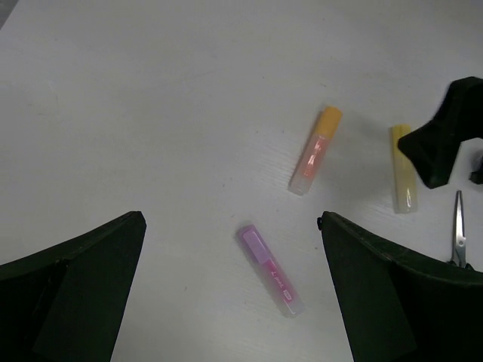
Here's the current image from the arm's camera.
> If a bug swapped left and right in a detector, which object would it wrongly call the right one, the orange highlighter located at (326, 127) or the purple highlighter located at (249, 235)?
the purple highlighter
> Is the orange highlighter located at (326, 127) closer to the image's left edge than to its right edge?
no
